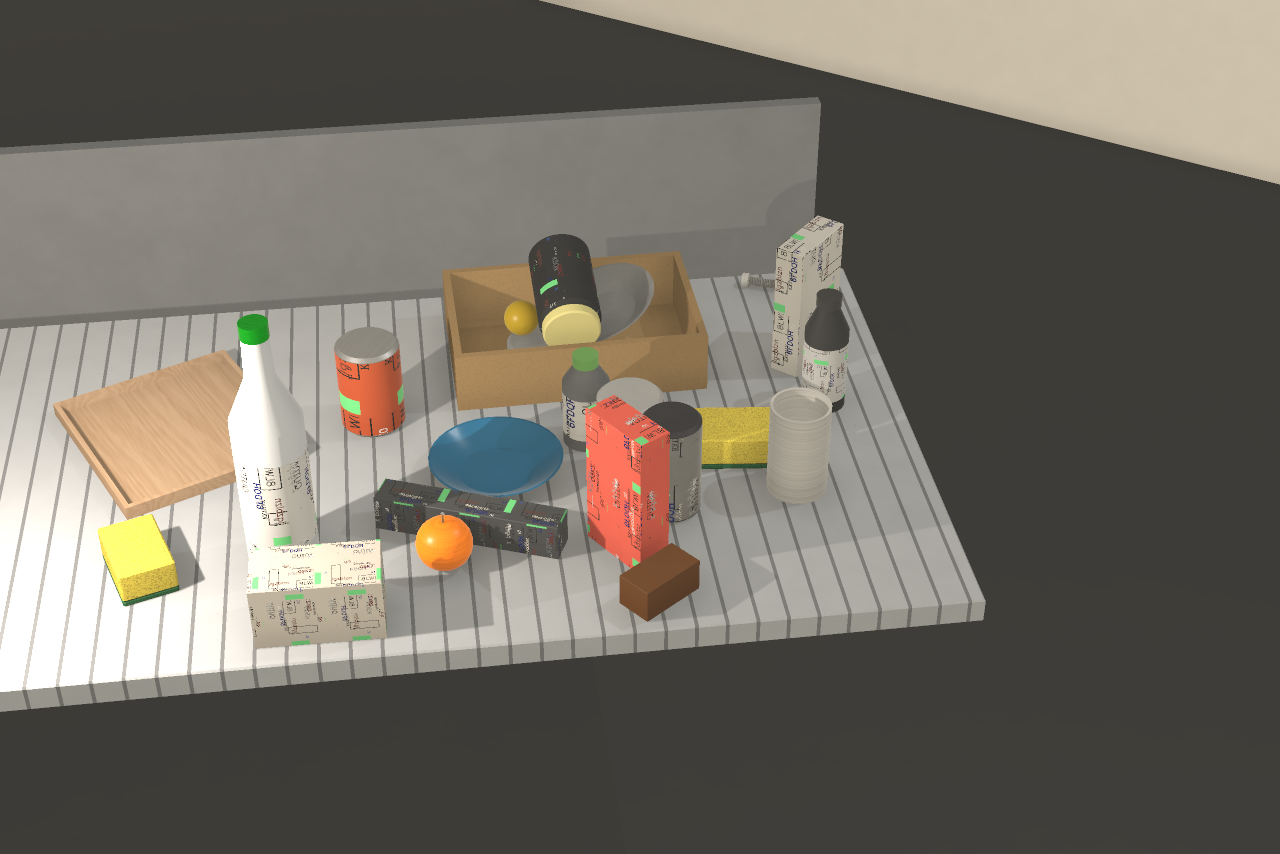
Work out how far the block at pixel (659,582) is from the jar at pixel (565,290). The estimated distance from the jar at pixel (565,290) to the block at pixel (659,582) is 0.45 m.
I want to know how far the point at (1273,744) is from the camera. Looking through the camera, the point at (1273,744) is about 2.86 m away.
How far does the camera sit from the box at pixel (627,481)? Looking through the camera, the box at pixel (627,481) is about 1.99 m away.
Report the depth value at the point at (1027,299). In camera coordinates, the point at (1027,299) has a depth of 3.86 m.
What distance separates the jar at pixel (565,290) from the camera? Looking through the camera, the jar at pixel (565,290) is about 2.27 m away.
Depth to the block at pixel (659,582), please. From the lens, the block at pixel (659,582) is about 1.98 m away.
